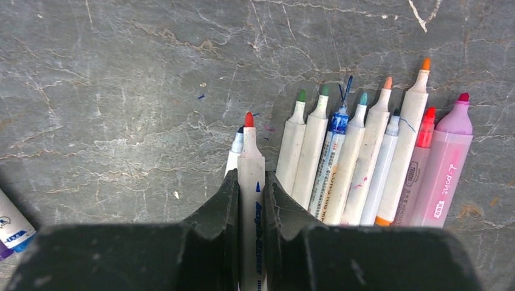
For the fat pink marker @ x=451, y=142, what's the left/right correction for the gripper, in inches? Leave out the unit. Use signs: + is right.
+5
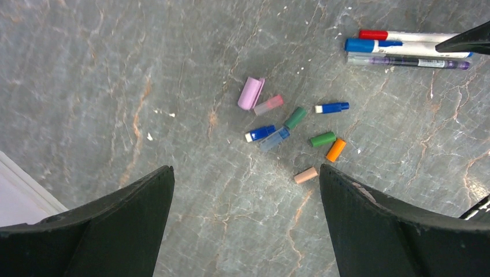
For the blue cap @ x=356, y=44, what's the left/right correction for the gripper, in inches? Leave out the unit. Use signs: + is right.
+5
